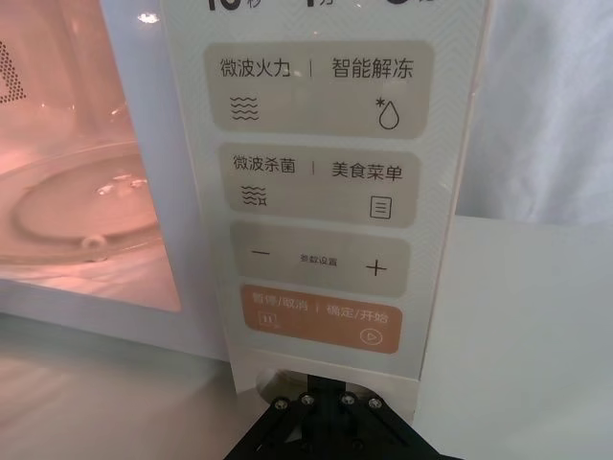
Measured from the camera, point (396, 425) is 13.1 centimetres away.
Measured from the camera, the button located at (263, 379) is 17.2 centimetres away.
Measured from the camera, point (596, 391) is 20.6 centimetres away.
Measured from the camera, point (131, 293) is 21.6 centimetres away.
